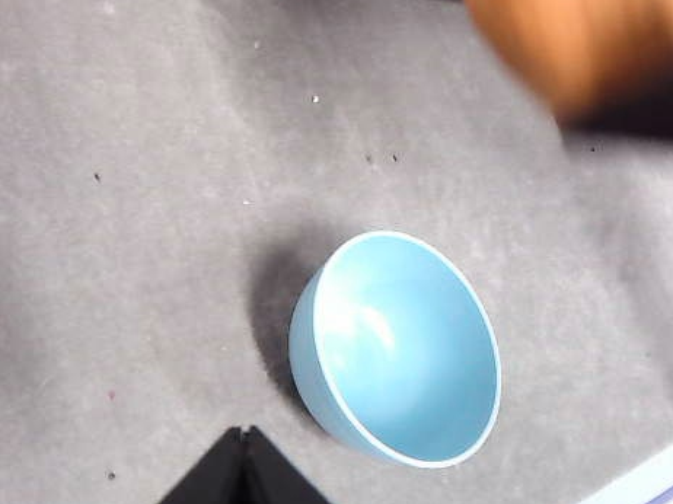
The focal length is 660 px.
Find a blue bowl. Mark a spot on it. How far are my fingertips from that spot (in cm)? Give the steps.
Where the fingertips would meet: pixel (248, 474), depth ≈ 12.3 cm
Blue bowl: pixel (395, 359), depth ≈ 38.3 cm
Forward = object depth − fingertip depth = 38.3 − 12.3 = 26.0 cm
Right of the fingertips ≈ 8.7 cm
Down from the fingertips ≈ -0.4 cm
Distance = √(forward² + right² + down²) = √(26.0² + 8.7² + (-0.4)²) = 27.4 cm
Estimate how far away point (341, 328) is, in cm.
38.4
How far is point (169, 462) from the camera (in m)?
0.31
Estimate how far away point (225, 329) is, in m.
0.35
